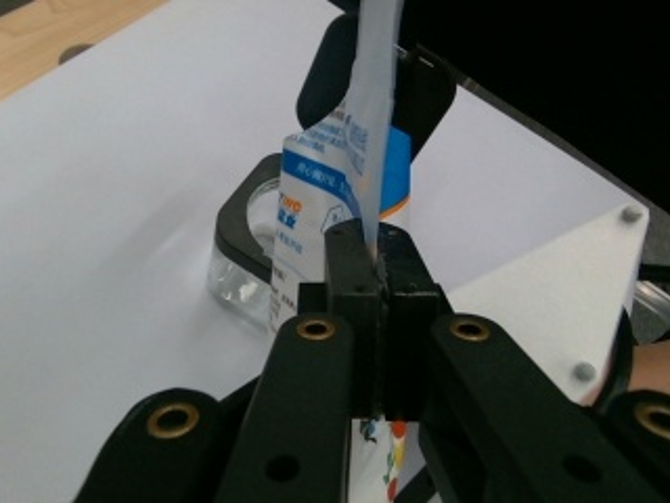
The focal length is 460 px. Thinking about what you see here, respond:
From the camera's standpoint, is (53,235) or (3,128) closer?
(53,235)

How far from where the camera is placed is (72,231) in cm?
28.6

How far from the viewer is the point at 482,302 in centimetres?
15.4

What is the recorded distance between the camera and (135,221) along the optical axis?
304 millimetres

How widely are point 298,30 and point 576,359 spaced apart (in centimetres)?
41.6

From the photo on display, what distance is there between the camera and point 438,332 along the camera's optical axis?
2.97 inches

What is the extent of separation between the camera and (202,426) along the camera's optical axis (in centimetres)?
5.7

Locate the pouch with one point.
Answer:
(367, 158)

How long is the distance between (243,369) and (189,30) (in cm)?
31.1

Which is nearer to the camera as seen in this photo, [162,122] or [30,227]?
[30,227]

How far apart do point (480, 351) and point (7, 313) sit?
0.280 meters

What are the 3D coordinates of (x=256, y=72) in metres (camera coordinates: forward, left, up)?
(0.405, 0.071, 0.161)

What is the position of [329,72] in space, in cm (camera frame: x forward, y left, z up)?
(24.0, 0.3, 9.5)

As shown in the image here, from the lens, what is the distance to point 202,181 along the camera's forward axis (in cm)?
33.5

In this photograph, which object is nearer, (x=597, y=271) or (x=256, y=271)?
(x=597, y=271)

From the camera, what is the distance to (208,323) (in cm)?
28.6

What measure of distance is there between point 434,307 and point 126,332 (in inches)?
9.38

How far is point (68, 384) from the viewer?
0.806 feet
